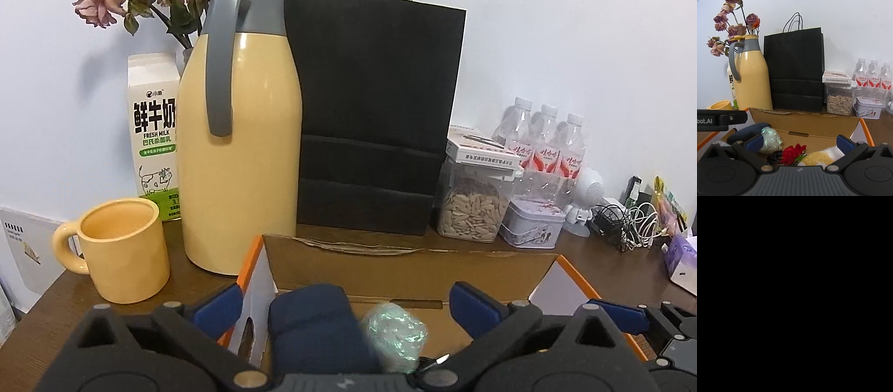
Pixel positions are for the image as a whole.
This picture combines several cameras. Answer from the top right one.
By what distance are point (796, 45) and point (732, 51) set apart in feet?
0.76

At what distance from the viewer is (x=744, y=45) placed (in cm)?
32.4

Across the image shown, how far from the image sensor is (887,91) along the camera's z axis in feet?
1.21

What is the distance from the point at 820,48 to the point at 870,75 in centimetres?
24.6

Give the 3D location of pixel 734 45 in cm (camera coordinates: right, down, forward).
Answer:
(-18.3, -16.2, 27.6)

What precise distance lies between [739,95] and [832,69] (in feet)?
1.32

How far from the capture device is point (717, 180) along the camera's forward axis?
3.4 centimetres

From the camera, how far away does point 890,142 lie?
22.0 cm

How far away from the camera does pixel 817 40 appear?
352 mm

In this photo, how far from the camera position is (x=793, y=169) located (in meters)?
0.05

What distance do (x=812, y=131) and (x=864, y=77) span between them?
31.6cm

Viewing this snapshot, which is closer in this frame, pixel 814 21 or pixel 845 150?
pixel 845 150

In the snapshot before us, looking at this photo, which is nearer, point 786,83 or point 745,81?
point 745,81

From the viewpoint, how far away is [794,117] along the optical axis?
0.29 metres

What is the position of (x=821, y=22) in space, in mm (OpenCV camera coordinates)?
(116, -352, 422)

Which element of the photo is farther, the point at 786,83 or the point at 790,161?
the point at 786,83

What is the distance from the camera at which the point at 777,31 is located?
0.50 meters

